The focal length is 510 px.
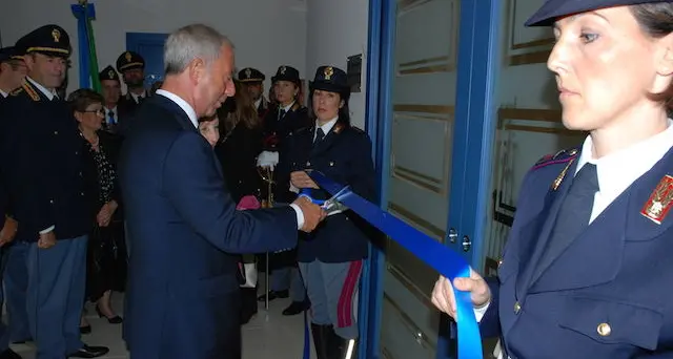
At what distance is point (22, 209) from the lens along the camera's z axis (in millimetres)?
2596

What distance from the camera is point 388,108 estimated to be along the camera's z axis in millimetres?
2631

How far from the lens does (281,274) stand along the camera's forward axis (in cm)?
410

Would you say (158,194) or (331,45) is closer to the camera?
(158,194)

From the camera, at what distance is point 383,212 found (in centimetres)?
142

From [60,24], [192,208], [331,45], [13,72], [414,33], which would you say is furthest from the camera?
[60,24]

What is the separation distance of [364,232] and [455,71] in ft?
3.44

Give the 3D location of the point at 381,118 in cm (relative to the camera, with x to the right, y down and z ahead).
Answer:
(24, -32, 269)

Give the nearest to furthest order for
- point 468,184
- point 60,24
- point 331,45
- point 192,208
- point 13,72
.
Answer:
point 192,208 < point 468,184 < point 13,72 < point 331,45 < point 60,24

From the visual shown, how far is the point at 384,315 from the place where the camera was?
2770 millimetres

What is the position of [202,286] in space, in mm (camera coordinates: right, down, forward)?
(-432, 344, 1645)

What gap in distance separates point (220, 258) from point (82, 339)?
84.2 inches

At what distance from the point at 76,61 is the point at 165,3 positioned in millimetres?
1183

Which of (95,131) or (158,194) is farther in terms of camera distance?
(95,131)

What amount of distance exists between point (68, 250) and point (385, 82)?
1922 millimetres

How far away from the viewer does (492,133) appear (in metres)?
1.70

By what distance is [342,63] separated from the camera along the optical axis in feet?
11.4

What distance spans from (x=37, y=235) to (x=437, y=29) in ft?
7.23

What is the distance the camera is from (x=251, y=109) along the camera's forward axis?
3.50 metres

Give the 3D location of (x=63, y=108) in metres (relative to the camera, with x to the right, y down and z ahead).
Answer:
(-1.43, -0.37, 2.67)

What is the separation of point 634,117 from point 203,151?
114cm

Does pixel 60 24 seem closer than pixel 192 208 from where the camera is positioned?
No

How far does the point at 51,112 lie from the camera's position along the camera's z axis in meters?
2.59
